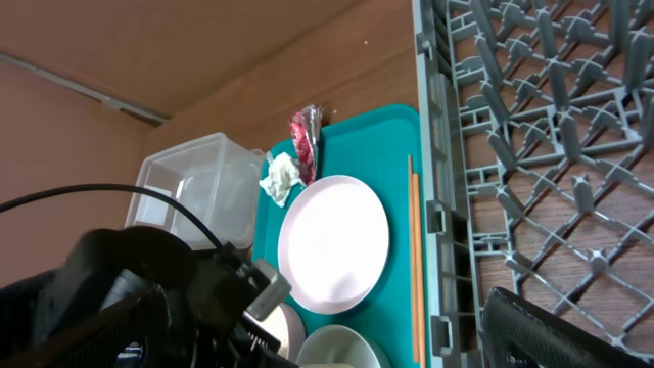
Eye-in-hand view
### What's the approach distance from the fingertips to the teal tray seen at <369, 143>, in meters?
~0.387 m

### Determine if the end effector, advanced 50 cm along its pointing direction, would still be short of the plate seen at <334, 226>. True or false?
false

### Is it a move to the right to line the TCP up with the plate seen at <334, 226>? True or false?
true

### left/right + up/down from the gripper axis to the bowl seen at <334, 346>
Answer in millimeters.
right 12 mm, then down 276 mm

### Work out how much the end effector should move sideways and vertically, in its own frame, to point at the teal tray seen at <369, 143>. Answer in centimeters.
right 6.2 cm, then down 7.6 cm

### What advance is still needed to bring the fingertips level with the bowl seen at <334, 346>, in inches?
~8.3 in

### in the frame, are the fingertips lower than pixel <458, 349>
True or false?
false

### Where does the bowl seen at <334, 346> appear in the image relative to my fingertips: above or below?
below

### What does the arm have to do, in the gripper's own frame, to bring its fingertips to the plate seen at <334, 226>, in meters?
right 0.013 m, then down 0.182 m, then forward 0.333 m

